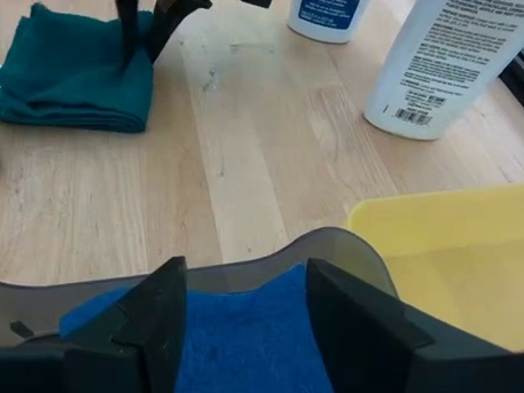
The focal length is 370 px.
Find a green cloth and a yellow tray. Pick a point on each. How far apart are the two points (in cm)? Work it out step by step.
Green cloth: at (69, 85), depth ≈ 27.9 cm
Yellow tray: at (475, 246), depth ≈ 25.6 cm
Difference across the image ≈ 31.4 cm
Depth difference = 27.9 − 25.6 = 2.3 cm
Total distance = √(difference across the image² + depth difference²) = √(31.4² + 2.3²) = 31.5 cm
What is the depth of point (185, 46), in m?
0.349
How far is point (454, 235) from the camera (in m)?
0.238
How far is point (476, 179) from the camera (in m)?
0.290
